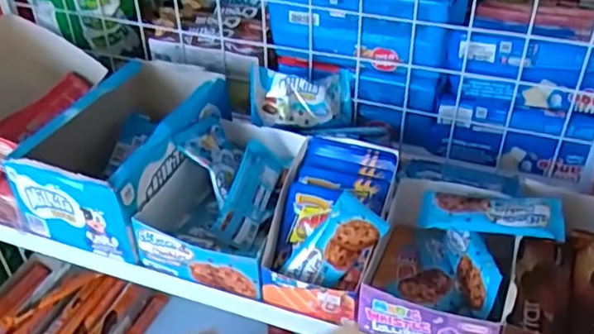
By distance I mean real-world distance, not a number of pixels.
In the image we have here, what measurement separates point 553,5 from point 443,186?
0.881ft

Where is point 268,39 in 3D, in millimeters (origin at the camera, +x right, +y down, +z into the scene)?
(-36, -162, 781)

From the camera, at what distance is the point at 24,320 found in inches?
39.93

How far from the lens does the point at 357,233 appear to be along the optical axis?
0.56 metres

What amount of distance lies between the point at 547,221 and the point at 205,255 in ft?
1.04

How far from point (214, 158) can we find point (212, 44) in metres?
0.21

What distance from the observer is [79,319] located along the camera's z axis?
3.406 ft

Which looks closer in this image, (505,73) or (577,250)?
(577,250)

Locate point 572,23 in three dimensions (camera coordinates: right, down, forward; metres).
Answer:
(0.309, -0.161, 0.690)

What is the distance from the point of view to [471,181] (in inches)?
28.87

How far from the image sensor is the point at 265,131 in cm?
71.5

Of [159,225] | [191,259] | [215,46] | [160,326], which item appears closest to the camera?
[191,259]

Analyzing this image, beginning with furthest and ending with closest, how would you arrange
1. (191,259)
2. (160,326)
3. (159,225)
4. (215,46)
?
(160,326), (215,46), (159,225), (191,259)

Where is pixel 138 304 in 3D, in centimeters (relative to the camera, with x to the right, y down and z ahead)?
(-27.6, 24.0, 107.3)

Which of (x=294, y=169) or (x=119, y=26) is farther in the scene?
(x=119, y=26)

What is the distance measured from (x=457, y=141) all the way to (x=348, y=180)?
0.22 metres

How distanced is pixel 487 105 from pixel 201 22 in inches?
15.28

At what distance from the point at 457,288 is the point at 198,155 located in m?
0.30

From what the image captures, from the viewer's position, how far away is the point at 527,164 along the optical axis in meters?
0.75

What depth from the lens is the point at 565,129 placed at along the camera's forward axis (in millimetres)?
705

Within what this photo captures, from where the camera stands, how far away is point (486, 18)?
72.2 centimetres

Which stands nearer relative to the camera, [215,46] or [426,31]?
[426,31]

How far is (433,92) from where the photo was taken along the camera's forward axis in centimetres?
74.0
